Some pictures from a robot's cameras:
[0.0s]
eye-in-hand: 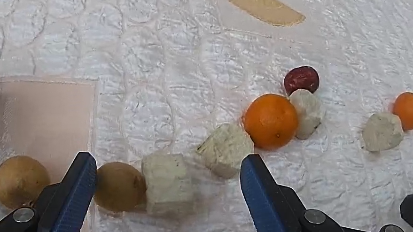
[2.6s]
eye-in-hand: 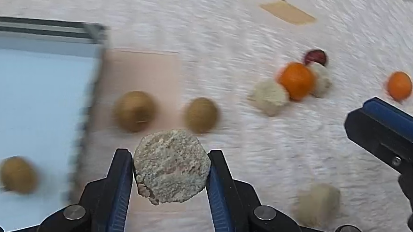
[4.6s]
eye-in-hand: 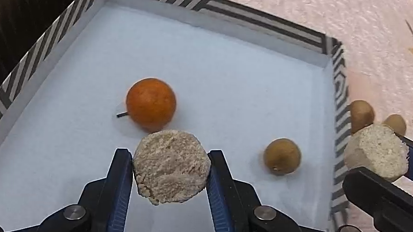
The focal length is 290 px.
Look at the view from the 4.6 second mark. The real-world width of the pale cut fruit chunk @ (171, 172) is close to 1.1 inches.
